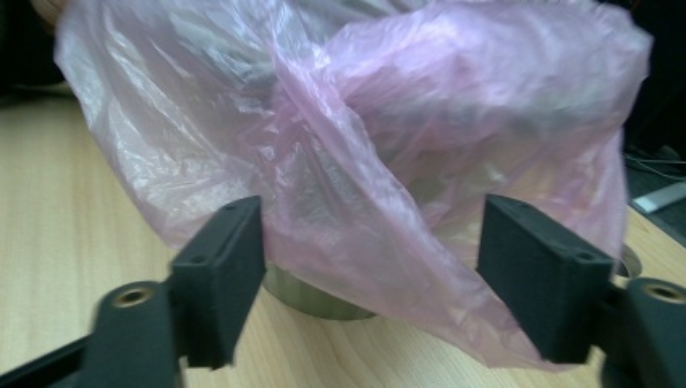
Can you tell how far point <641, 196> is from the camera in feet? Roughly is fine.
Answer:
5 ft
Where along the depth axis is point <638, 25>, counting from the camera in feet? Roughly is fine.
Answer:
5 ft
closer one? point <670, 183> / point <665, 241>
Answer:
Point <665, 241>
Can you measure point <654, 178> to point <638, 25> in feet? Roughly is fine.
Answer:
2 ft
